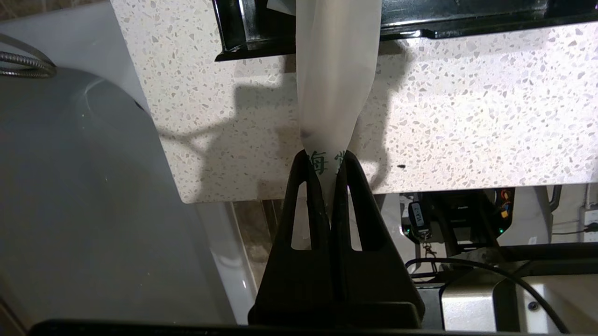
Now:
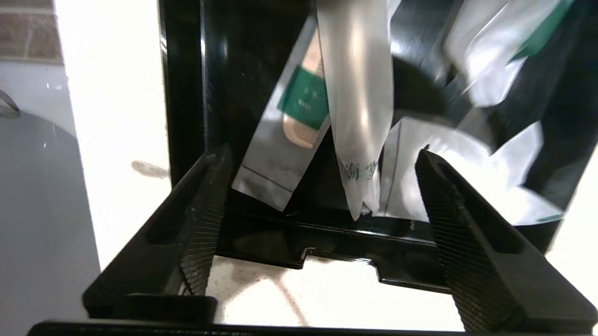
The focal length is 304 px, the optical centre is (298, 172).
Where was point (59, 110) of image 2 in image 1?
[87, 55]
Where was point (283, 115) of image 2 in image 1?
out of view
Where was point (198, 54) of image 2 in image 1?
out of view
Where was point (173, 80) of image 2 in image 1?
out of view
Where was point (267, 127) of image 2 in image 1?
out of view
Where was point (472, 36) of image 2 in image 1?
out of view
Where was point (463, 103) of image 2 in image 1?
out of view
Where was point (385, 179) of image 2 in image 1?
out of view
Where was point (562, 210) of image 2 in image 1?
out of view
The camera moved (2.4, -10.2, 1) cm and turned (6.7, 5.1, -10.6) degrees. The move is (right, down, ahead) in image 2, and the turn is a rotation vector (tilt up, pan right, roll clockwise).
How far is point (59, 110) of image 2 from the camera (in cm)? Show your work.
In image 1: (87, 55)
Lens distortion: small
Corrected for the turn = (87, 55) rotated by (-6.7, -5.1, 10.6) degrees = (79, 49)
Disparity in y = 49 - 110 = -61 px
Pixels from centre = 49 - 172 = -123 px
Depth = (focal length × move down - pixels from centre × move ahead) / disparity = (304 × (-10.2) - (-123) × 1) / (-61) = (-3100.8 - (-123)) / (-61) = -2977.8 / (-61) = 48.8 cm
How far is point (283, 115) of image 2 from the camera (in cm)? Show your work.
In image 1: out of view, so can't triangulate
Estimated depth ≈ 18.1 cm
